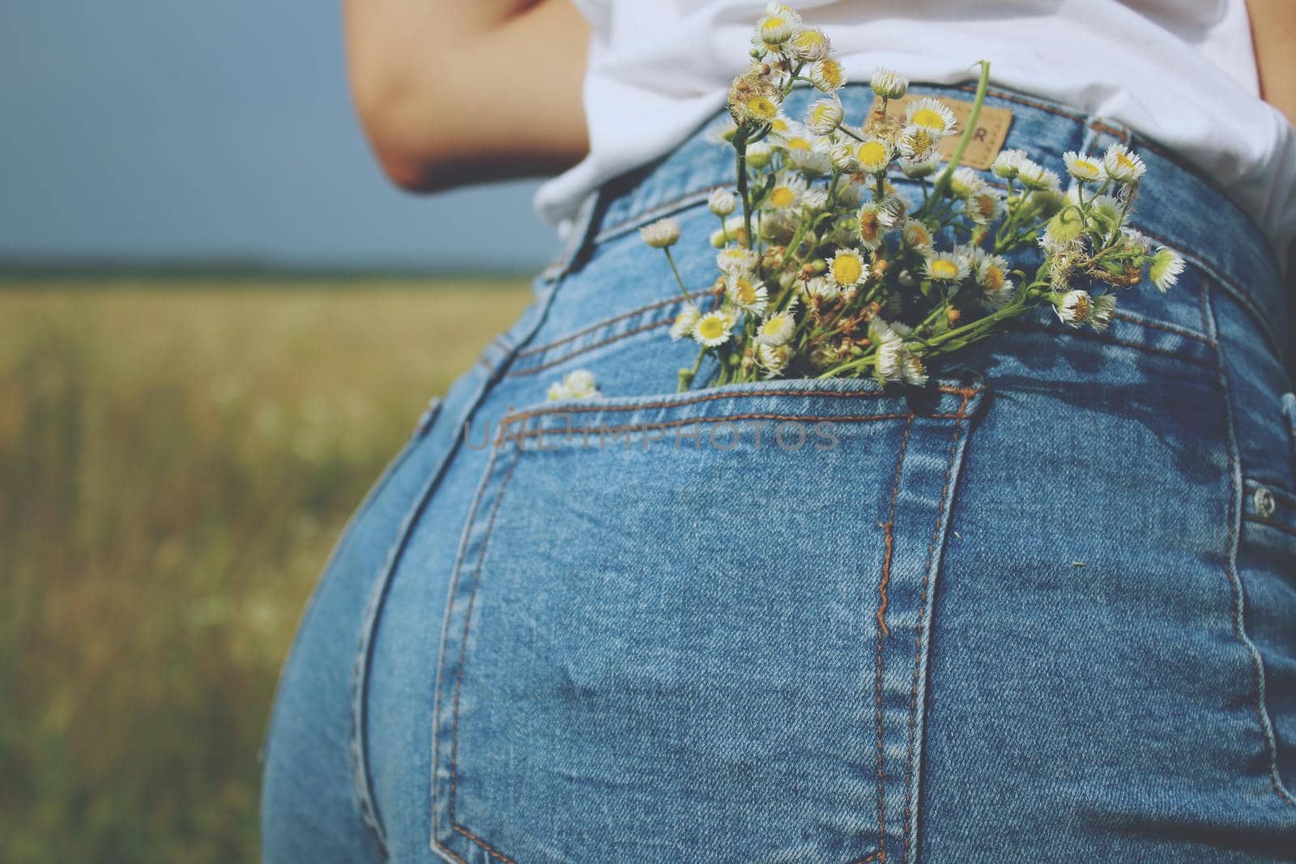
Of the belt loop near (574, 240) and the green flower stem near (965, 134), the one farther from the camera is the belt loop.
